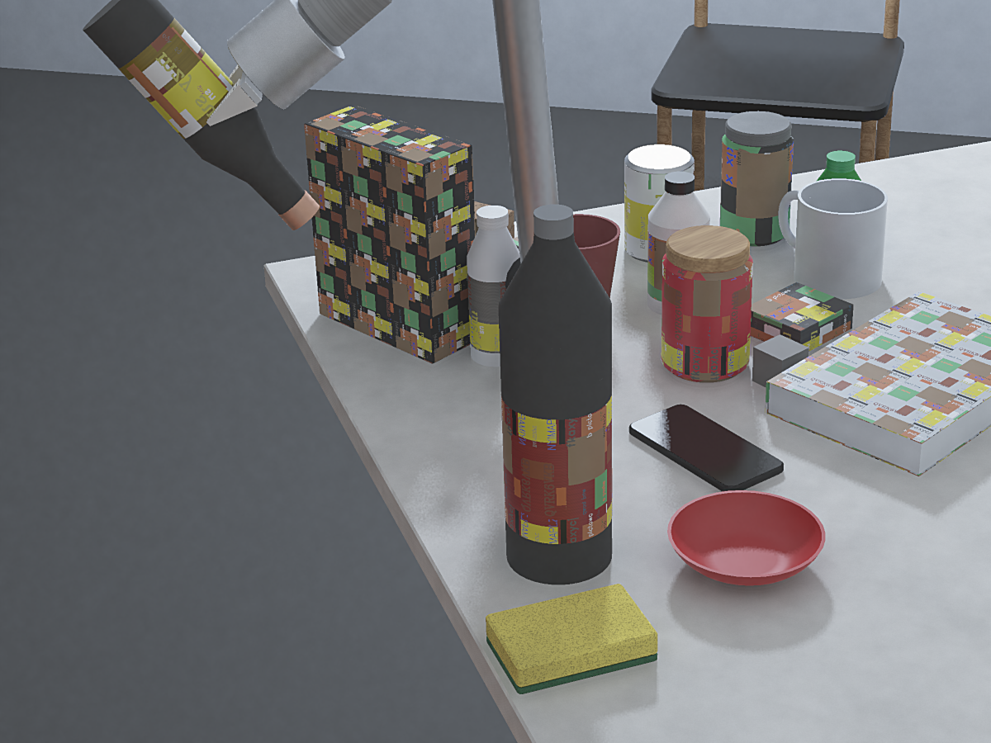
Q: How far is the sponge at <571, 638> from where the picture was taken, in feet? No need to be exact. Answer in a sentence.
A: The camera is 5 ft from the sponge at <571, 638>.
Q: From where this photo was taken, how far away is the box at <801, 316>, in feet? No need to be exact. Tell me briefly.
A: Around 6 ft.
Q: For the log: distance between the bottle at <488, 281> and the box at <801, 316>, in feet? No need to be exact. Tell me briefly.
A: Roughly 1 ft.
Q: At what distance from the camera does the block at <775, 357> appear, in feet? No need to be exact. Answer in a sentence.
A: The block at <775, 357> sits about 6 ft away.
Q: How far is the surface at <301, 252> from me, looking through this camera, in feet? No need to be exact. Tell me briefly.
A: 14 ft from the camera.
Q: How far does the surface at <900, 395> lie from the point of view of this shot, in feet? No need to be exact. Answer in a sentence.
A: Its depth is about 6 ft.
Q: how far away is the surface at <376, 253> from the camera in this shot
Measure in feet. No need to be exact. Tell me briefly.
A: About 6 ft.
